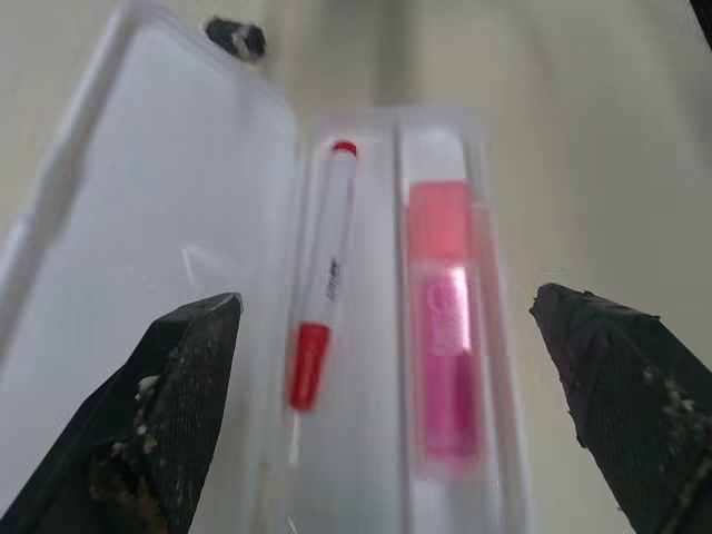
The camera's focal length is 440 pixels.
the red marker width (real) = 0.014 m
